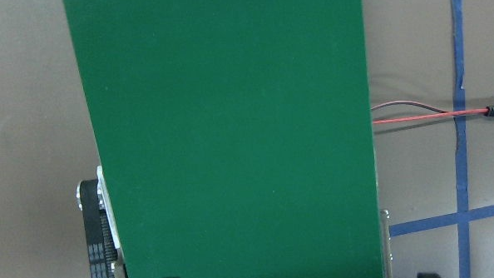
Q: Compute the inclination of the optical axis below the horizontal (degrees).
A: 79
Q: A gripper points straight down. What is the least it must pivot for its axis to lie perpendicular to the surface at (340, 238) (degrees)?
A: 1
